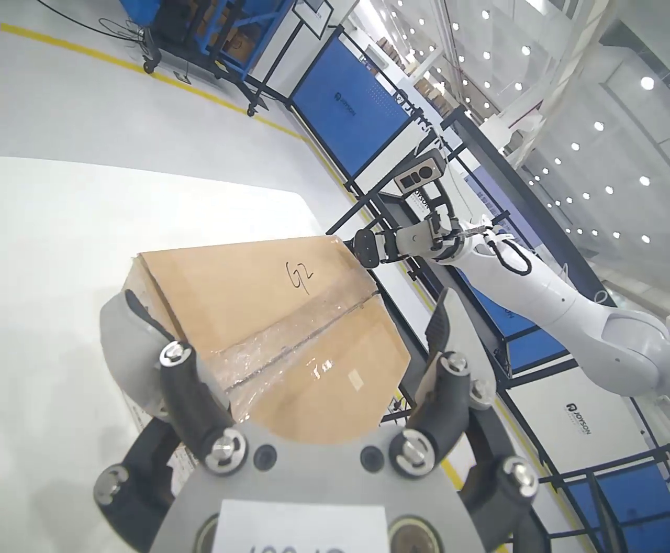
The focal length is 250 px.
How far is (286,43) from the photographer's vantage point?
2512mm

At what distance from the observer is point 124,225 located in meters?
0.35

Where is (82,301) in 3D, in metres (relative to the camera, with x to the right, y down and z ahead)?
(-0.267, 0.023, 0.268)

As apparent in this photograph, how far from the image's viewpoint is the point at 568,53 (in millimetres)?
3171

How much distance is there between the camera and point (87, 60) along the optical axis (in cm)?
134.1

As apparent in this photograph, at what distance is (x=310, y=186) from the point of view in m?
2.53

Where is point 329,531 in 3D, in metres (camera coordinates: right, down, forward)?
(0.002, 0.048, 0.045)

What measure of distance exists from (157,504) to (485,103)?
19.985 ft

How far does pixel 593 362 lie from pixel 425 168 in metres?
0.41

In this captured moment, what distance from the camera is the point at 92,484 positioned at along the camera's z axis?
0.20 metres

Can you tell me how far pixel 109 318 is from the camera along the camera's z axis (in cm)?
7.5

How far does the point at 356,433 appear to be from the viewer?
0.774 ft

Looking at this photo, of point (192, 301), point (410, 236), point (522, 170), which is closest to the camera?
point (192, 301)

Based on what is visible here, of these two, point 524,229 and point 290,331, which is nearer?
point 290,331

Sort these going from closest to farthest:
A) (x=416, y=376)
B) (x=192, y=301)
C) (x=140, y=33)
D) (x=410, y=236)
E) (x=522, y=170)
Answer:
(x=192, y=301) < (x=410, y=236) < (x=416, y=376) < (x=140, y=33) < (x=522, y=170)

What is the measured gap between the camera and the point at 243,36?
2.42 metres

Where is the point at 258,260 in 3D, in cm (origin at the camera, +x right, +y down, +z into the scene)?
(-6.4, -2.2, 25.9)

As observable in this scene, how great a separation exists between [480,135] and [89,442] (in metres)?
0.98

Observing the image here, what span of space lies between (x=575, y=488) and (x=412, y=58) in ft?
21.86

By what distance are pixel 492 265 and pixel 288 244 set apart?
324mm

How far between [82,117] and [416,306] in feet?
9.64

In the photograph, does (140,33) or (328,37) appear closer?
(140,33)
